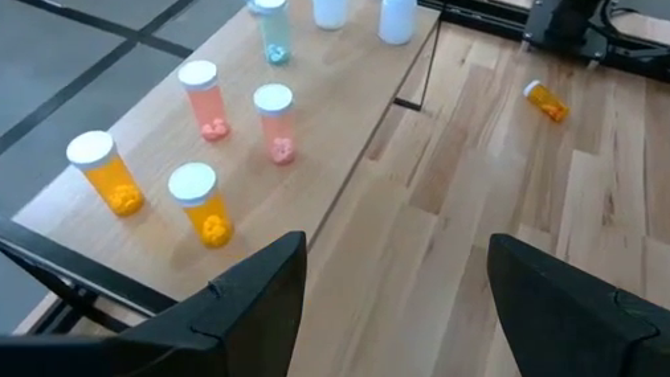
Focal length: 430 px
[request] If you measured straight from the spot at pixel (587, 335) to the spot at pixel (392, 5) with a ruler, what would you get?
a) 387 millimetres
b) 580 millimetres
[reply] a
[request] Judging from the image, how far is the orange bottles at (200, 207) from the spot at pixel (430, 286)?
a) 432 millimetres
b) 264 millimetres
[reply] b
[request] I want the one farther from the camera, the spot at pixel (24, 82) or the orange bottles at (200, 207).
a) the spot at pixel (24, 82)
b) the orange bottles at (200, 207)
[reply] a
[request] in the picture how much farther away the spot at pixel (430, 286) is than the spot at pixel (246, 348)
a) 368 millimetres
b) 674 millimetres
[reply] a
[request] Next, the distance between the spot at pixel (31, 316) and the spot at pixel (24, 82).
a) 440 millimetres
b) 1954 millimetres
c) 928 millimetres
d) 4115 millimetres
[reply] b
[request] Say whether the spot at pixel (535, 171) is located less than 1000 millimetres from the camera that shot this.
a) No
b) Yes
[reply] b
